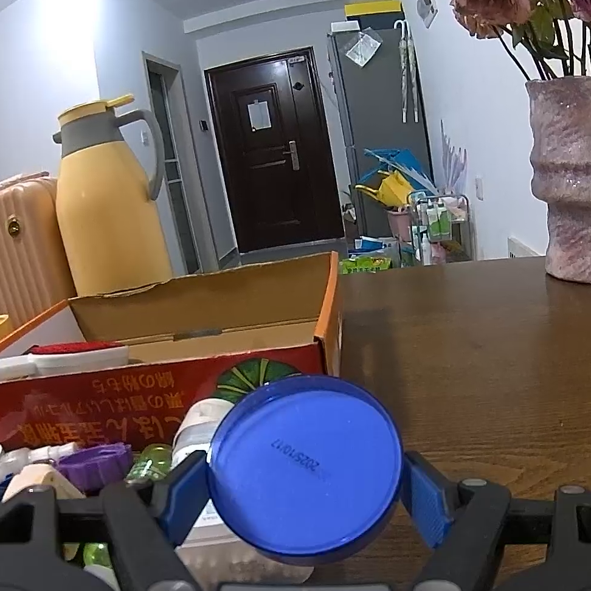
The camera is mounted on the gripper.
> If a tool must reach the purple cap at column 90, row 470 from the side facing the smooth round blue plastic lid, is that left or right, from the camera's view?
right
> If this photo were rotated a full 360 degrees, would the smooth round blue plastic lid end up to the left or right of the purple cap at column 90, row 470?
right
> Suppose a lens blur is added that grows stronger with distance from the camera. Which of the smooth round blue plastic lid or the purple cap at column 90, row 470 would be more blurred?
the purple cap
